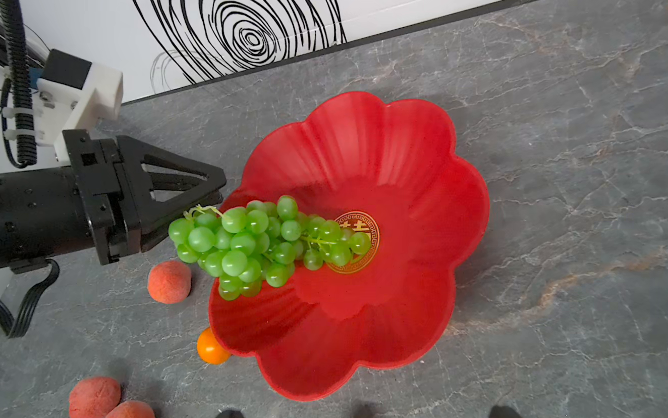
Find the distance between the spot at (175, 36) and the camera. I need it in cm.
I'd estimate 57.8cm.
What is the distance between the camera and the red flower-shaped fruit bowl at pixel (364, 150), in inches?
Approximately 13.5in.
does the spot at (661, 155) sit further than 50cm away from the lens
no
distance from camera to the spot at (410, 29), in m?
I'd estimate 0.437m.
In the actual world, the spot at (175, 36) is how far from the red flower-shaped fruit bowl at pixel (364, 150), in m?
0.415m
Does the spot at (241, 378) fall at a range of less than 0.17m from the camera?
no
